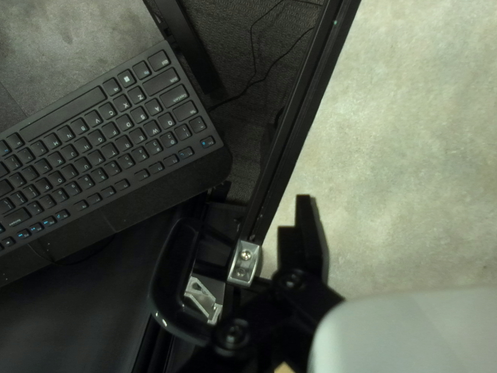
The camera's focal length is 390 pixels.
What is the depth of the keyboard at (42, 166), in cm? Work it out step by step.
True size ≈ 12.6 cm
Edges: (19, 123), (72, 221)
Apparent size = √((72 - 19)² + (221 - 123)²) = 111 px
Depth = focal length × true size / apparent size = 390 × 12.6 / 111 = 44.3 cm
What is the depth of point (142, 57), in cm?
41.2
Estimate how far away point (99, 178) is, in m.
0.463
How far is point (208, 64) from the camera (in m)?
1.103
